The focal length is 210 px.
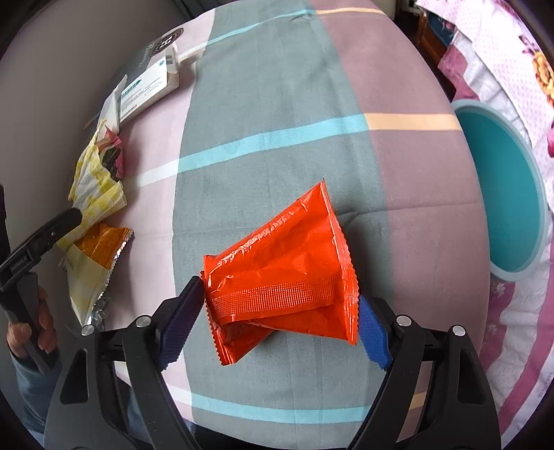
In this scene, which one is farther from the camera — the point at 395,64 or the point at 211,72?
the point at 211,72

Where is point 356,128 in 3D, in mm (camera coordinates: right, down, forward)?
(59, -67, 132)

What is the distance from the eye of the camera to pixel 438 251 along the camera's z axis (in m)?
0.105

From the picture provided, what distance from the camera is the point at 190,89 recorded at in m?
0.190

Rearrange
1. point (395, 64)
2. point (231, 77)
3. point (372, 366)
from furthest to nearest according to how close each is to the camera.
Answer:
1. point (231, 77)
2. point (395, 64)
3. point (372, 366)

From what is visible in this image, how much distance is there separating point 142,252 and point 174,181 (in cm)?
7.1

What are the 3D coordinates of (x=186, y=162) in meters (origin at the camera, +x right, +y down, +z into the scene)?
(-0.076, -0.053, 0.168)

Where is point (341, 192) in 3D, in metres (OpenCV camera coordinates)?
(0.043, -0.019, 0.128)

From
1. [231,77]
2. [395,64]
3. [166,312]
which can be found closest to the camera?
[166,312]

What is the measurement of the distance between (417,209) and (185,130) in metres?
0.203

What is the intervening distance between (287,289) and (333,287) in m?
0.022

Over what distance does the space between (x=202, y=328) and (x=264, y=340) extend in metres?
0.049

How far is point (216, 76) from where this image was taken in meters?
0.183

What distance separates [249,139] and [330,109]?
0.066 meters

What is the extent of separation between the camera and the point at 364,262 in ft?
0.387

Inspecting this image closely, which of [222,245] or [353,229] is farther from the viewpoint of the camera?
[222,245]

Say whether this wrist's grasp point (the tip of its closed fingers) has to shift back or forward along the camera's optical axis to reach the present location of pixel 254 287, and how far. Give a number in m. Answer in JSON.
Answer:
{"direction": "back", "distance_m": 0.034}

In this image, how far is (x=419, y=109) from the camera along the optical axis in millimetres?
121

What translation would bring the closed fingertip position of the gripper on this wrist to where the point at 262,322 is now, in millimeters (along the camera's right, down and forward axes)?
(-6, 10, -37)

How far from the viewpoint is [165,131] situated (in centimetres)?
18.7

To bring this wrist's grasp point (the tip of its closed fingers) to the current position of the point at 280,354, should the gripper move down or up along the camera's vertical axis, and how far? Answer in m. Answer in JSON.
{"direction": "down", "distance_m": 0.050}

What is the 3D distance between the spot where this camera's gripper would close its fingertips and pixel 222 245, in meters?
0.045

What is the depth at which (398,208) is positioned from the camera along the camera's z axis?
0.384 feet

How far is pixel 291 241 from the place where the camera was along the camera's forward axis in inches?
4.04

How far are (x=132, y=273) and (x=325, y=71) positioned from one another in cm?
25.5

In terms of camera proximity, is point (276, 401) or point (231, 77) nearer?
point (276, 401)

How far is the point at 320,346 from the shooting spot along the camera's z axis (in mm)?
116
